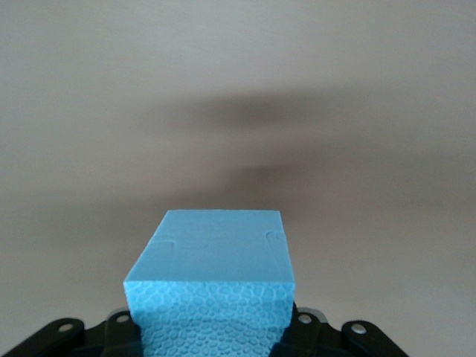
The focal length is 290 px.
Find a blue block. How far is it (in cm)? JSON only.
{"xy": [209, 286], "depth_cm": 10.2}
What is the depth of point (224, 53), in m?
0.25
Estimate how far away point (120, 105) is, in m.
0.27
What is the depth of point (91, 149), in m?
0.28
